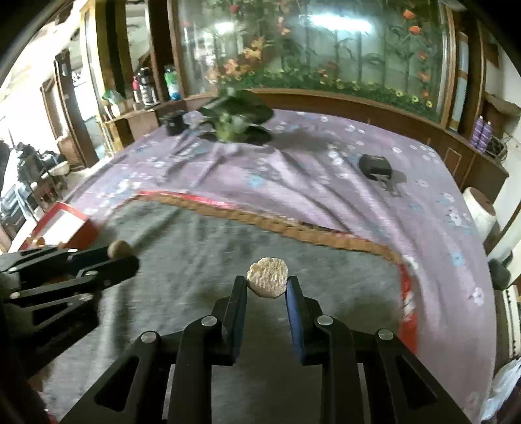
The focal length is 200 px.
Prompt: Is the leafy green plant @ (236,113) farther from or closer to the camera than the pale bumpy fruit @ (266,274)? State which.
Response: farther

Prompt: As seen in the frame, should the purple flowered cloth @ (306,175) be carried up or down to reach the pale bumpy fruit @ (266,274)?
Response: down

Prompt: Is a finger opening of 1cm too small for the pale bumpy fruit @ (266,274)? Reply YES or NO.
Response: YES

